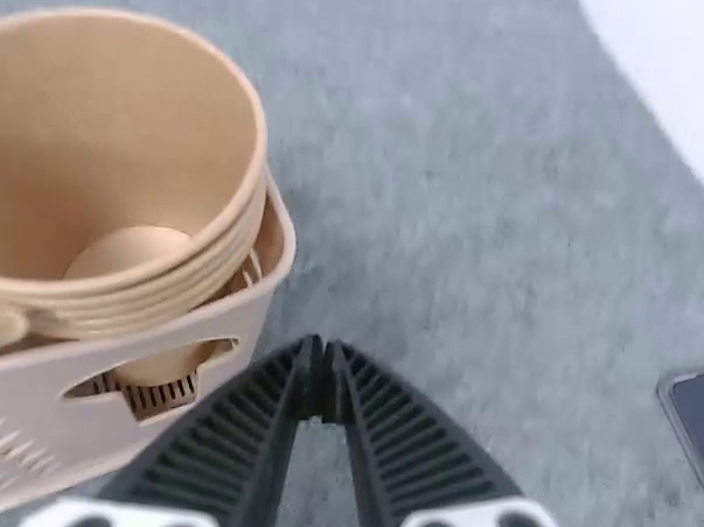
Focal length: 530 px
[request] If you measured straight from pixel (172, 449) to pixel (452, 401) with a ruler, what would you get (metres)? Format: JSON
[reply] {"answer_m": 0.228}
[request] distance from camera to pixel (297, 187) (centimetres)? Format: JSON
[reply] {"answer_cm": 33.9}
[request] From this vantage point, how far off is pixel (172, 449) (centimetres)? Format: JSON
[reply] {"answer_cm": 9.1}
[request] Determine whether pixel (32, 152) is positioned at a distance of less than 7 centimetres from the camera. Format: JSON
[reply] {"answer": false}
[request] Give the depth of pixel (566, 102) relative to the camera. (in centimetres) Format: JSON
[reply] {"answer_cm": 43.4}
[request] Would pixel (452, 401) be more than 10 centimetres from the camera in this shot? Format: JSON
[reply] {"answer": true}
